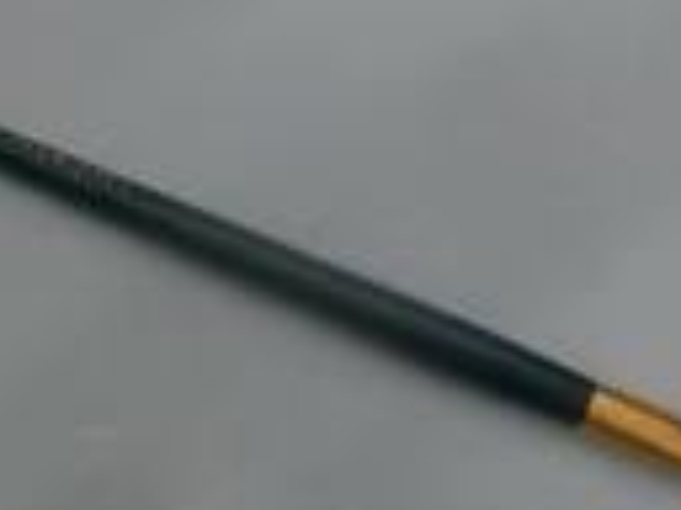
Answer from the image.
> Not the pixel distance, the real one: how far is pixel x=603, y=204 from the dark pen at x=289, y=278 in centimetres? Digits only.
5.0
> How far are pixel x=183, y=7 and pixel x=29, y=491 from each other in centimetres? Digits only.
7.6
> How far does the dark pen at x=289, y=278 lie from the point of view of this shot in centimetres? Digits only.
16.5
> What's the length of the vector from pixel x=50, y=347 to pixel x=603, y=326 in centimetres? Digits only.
8.0
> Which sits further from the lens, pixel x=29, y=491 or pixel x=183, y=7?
pixel x=183, y=7
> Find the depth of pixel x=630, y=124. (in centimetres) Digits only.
18.0
